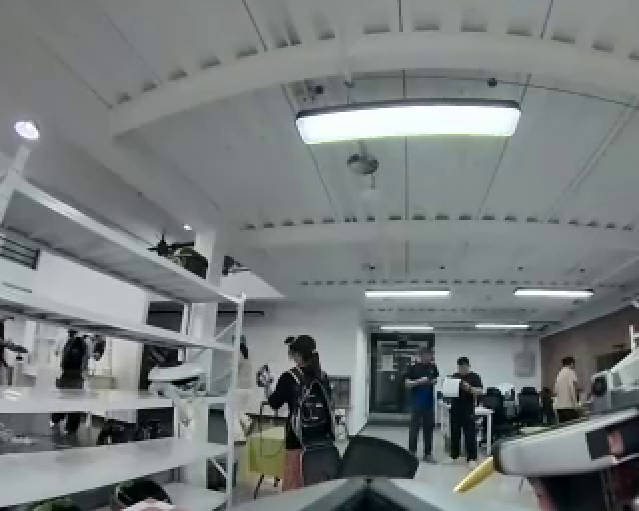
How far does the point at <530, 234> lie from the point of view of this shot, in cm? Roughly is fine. 282
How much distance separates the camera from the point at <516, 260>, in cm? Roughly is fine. 364
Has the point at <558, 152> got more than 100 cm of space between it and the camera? Yes
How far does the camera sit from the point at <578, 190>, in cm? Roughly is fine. 221
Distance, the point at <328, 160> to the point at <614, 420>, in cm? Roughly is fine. 251
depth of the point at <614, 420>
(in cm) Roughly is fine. 12
